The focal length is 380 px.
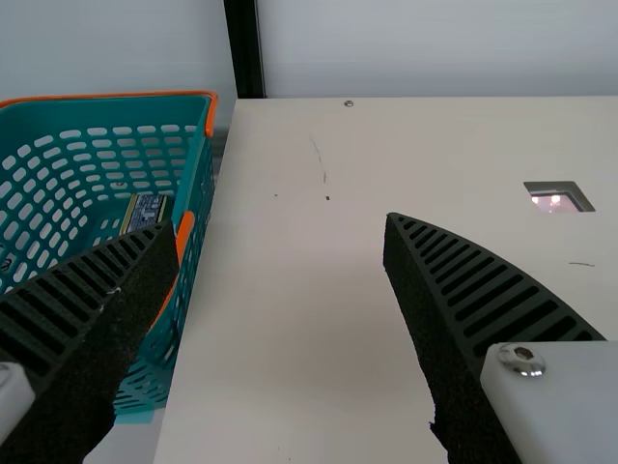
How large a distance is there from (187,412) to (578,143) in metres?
0.549

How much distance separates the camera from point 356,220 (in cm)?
40.0

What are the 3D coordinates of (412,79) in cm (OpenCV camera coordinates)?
(16.4, -23.0, 59.2)

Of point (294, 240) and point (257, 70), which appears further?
point (257, 70)

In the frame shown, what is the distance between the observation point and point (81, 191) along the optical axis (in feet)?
1.621

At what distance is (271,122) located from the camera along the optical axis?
20.52 inches

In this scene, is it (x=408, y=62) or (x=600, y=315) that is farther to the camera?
(x=408, y=62)

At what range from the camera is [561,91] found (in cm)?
60.6

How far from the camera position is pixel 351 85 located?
596 millimetres

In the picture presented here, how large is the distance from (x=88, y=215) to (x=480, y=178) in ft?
1.656

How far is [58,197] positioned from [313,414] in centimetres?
40.8

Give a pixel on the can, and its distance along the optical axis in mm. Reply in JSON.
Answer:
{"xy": [145, 209], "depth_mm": 454}

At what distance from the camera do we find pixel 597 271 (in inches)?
13.92

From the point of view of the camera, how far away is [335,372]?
293mm

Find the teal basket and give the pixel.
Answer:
(199, 188)

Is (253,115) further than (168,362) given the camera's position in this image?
Yes

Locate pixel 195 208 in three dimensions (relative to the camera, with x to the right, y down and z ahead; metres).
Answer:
(-0.102, -0.016, 0.339)

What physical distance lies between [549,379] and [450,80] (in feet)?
2.018

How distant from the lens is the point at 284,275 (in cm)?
35.4
